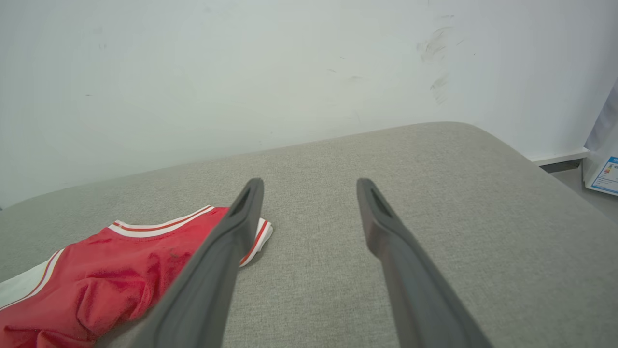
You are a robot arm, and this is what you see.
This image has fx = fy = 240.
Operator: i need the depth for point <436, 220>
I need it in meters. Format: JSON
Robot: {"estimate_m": 0.262}
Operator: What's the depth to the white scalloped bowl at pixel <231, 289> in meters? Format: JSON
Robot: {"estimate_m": null}
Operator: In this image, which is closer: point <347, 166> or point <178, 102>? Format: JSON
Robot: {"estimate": "point <347, 166>"}
